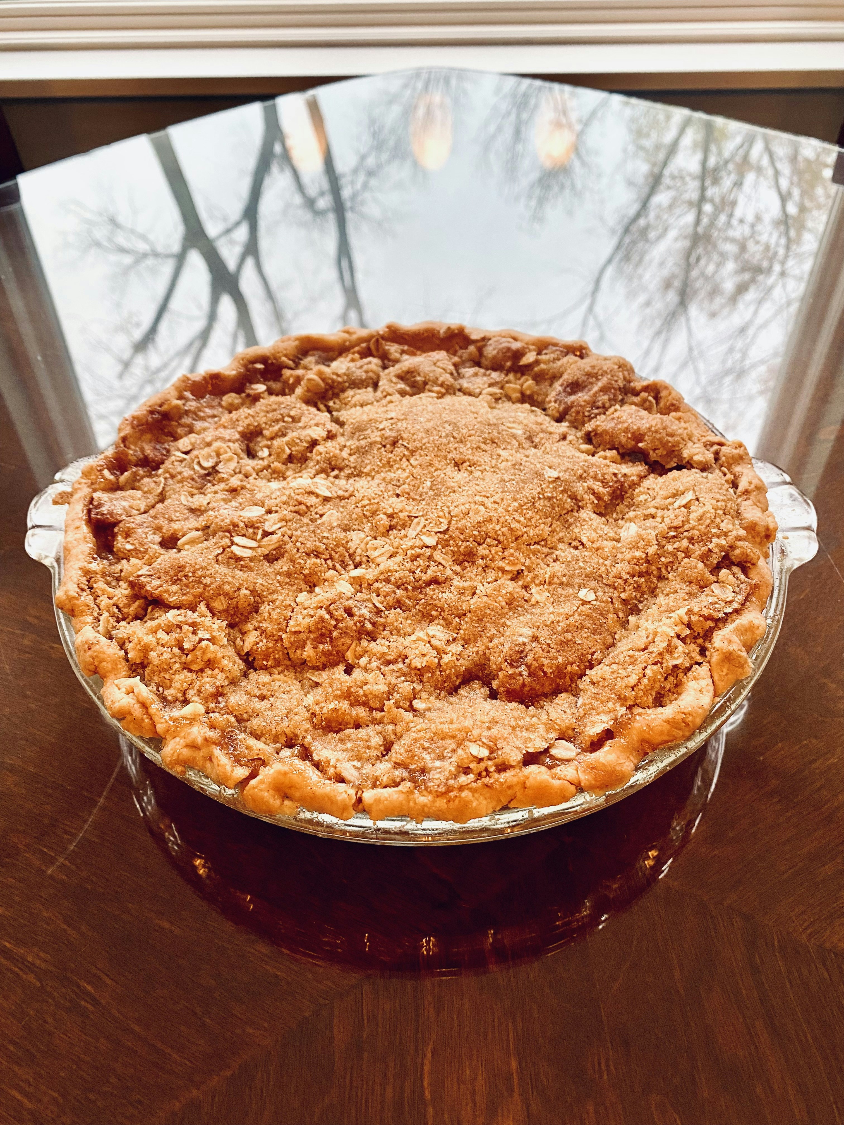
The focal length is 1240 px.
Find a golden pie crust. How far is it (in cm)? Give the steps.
Location: (417, 571)
Edges: (63, 582), (766, 565)
Size in pixels = √((766 - 63)² + (582 - 565)²) = 703 px
True size ≈ 24.8 cm
Distance from the camera = focal length · true size / size in pixels = 1240 · 24.8 / 703 = 43.7 cm
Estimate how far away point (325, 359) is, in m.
0.53
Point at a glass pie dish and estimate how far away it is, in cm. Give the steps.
Location: (504, 820)
Edges: (99, 708), (763, 668)
Size in pixels = √((763 - 99)² + (708 - 668)²) = 665 px
True size ≈ 21.3 cm
Distance from the camera = focal length · true size / size in pixels = 1240 · 21.3 / 665 = 39.7 cm
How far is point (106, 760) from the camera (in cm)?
43.9
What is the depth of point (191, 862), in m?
0.41
